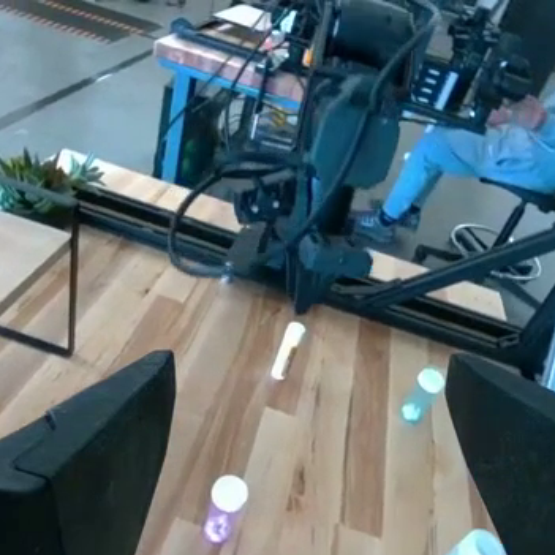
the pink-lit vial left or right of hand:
Left
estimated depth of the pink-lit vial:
38 cm
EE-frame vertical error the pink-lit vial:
22 cm down
